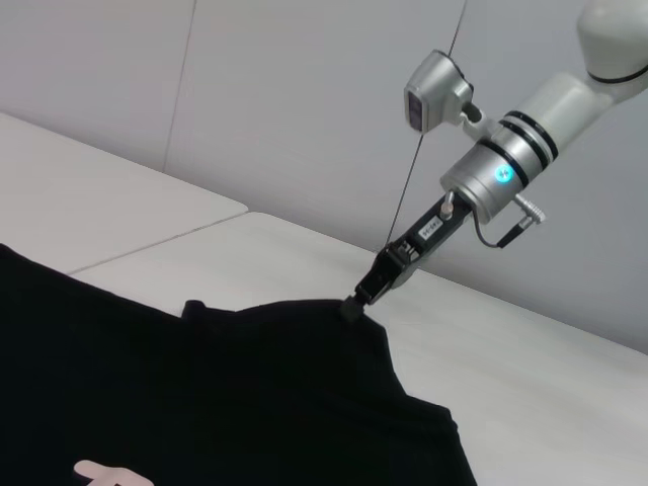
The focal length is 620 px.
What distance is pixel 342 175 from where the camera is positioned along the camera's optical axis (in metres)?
0.837

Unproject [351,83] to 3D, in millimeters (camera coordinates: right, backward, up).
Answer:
(45, -804, 212)

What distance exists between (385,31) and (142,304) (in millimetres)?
479

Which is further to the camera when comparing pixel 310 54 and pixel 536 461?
pixel 310 54

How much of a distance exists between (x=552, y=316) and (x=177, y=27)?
63.5cm

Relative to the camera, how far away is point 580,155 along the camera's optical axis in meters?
0.741

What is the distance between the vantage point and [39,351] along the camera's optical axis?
412mm

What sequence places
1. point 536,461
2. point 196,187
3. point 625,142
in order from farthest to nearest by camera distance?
point 196,187 > point 625,142 > point 536,461

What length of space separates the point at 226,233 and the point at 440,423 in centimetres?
38.1

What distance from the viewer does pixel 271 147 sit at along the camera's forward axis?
85.9cm

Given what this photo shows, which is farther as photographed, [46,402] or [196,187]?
[196,187]

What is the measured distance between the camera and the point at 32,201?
67.2 centimetres

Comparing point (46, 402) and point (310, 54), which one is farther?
point (310, 54)

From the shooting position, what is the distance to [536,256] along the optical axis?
785mm

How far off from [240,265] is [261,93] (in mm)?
294

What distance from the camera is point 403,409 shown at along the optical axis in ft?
1.516

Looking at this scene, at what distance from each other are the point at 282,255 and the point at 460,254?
24.5cm

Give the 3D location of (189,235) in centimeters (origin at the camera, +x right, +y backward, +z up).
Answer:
(-14.6, -70.8, 1.2)

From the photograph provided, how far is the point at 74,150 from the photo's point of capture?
90.2 cm

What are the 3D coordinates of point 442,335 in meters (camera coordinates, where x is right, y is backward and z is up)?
(0.129, -0.632, -0.092)

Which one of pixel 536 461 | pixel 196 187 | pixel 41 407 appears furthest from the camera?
pixel 196 187

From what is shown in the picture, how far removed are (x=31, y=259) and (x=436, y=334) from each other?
1.278 feet

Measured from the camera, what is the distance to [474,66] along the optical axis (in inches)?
29.69
